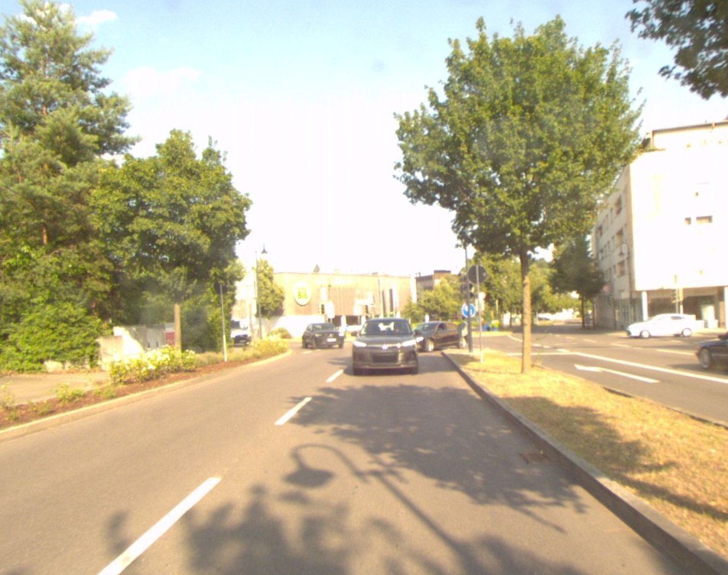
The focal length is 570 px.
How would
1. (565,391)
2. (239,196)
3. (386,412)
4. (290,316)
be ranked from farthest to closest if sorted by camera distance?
(290,316) → (239,196) → (565,391) → (386,412)

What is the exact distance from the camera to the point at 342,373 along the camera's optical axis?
17.7 metres

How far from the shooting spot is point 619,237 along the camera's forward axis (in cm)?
5247

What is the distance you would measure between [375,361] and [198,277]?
22.9ft

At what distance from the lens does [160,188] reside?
616 inches

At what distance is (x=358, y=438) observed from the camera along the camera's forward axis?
315 inches

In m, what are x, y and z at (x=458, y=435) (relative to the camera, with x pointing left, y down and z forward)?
(-1.38, 2.12, 7.99)

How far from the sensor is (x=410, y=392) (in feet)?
42.5

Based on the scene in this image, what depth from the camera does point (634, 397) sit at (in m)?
10.6

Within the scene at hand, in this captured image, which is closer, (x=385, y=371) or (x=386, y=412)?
(x=386, y=412)

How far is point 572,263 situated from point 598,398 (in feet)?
171

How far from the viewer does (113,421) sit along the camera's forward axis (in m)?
10.3

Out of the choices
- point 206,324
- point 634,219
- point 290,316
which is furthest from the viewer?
point 290,316

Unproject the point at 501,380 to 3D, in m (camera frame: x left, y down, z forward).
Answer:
(-3.20, 2.15, 12.90)

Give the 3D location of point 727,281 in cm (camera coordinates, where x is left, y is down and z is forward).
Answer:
(-2550, -36, 3881)

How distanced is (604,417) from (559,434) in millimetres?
1627

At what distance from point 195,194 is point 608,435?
12.1 meters

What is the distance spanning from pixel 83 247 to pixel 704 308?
4166cm

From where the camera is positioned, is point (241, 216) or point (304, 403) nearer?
point (304, 403)

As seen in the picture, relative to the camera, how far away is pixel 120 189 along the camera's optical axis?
48.2 ft

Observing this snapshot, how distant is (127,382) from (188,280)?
395 cm

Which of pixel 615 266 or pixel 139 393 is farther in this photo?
pixel 615 266

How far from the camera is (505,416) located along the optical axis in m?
8.60
